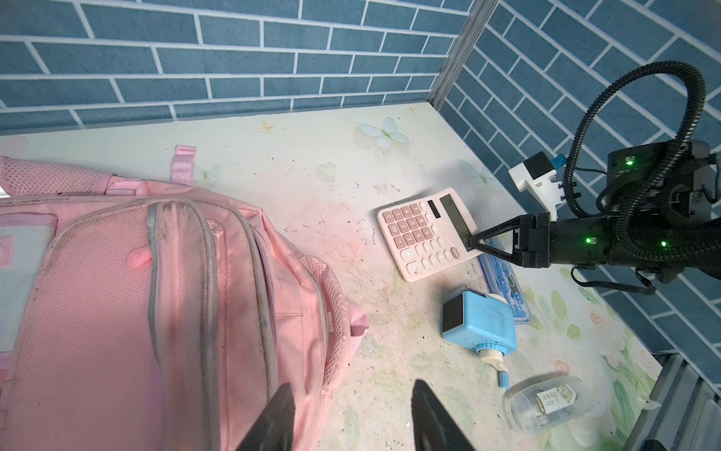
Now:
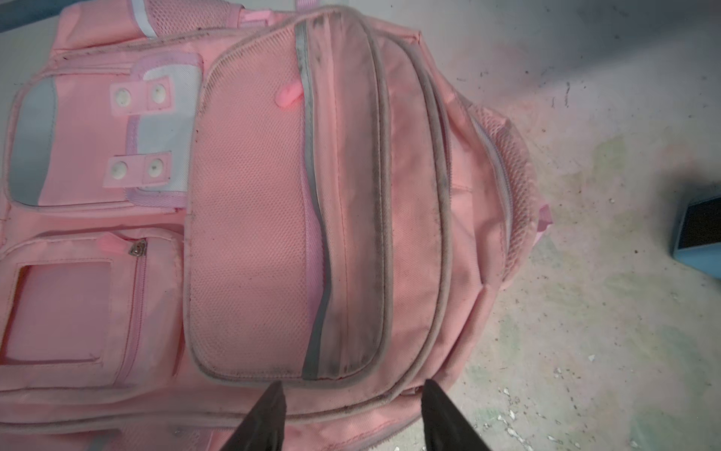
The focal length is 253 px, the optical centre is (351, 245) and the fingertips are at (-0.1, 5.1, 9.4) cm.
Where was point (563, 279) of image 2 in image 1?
[383, 366]
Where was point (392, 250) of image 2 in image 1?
[225, 382]
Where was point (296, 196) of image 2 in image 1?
[141, 346]
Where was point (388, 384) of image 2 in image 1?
out of view
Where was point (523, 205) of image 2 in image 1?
[338, 324]
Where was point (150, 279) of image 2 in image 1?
out of view
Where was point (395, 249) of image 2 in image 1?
[231, 379]
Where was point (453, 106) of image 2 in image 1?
[290, 257]
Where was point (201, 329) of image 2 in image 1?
out of view
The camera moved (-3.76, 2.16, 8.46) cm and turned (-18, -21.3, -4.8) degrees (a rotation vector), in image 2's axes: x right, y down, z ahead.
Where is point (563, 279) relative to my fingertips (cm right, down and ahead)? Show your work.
Same point in image 1: (383, 366)
Lens distortion: small
Corrected for the turn = (383, 366) rotated by (18, 21.3, 4.8) degrees = (472, 292)
Shift in x = 472 − 563 = -91 px
Pixels from centre = 472 − 351 = 121 px
Depth = (focal length × move right − pixels from centre × move ahead) ÷ shift = (253 × (-3.76) − 121 × 8.46) ÷ (-91) = (-951.28 − 1023.66) ÷ (-91) = -1974.94 ÷ (-91) = 21.7 cm
Right of the camera ≈ 18.3 cm
Down from the camera ≈ 2.6 cm
From the fingertips = (right, down, depth) − fingertips = (18.3, 2.6, 21.7) − (-0.1, 5.1, 9.4) = (18.4, -2.5, 12.3) cm
Would closing now pinch that exact spot? no
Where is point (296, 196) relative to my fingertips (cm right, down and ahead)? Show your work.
Same point in image 1: (141, 346)
Lens distortion: small, but non-square pixels can throw off triangulation
Estimated depth ≈ 16.2 cm
Right of the camera ≈ -3.5 cm
Down from the camera ≈ -2.9 cm
From the fingertips = (right, down, depth) − fingertips = (-3.5, -2.9, 16.2) − (-0.1, 5.1, 9.4) = (-3.4, -8.0, 6.8) cm
Would closing now pinch that exact spot? no
